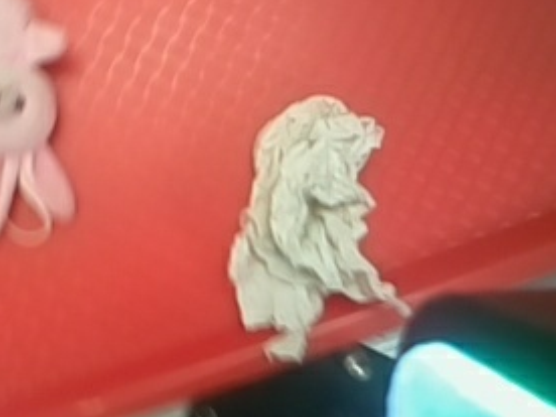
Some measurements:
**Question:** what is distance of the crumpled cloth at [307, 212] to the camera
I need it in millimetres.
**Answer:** The camera is 245 millimeters from the crumpled cloth at [307, 212].

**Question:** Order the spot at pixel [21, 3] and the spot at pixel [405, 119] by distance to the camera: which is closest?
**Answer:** It's the spot at pixel [21, 3].

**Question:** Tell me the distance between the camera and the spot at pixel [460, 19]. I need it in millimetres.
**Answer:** Depth: 281 millimeters.

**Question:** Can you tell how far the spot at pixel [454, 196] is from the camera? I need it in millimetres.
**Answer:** The spot at pixel [454, 196] sits about 283 millimeters away.

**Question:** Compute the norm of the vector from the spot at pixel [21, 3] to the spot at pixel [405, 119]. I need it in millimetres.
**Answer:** The distance is about 159 millimeters.

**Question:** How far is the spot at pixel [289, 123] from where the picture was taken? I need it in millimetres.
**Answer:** 258 millimeters, roughly.

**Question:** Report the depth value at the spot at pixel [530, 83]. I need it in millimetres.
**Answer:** Roughly 286 millimeters.

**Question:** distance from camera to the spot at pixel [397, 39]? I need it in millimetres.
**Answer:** I'd estimate 278 millimeters.

